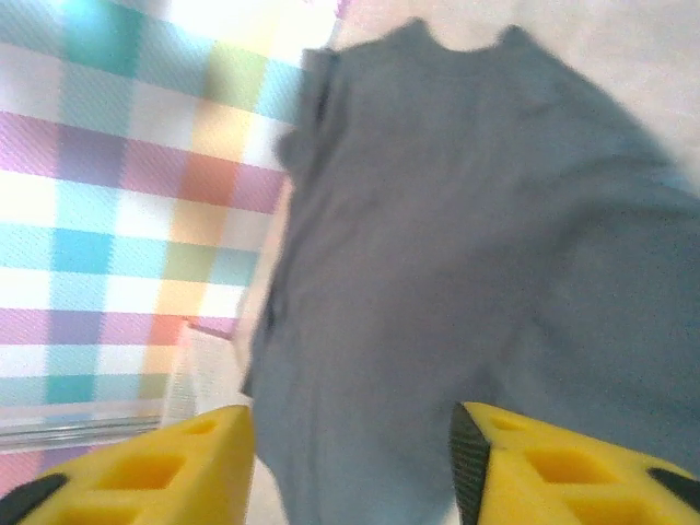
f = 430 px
Which of pixel x=166, y=84 and pixel x=636, y=281 is the camera farther from?
pixel x=166, y=84
please estimate depth for pixel x=409, y=226
(in m) Leave out the unit.
0.436
Need depth of pixel x=552, y=290 from the camera. (in m) Leave out the unit.
0.294
Which has the lower depth value, pixel x=629, y=342 or pixel x=368, y=353?
pixel x=629, y=342
I'd like to know the distance between pixel x=166, y=84 and pixel x=368, y=353. (in m) Leave out the unit.
0.482
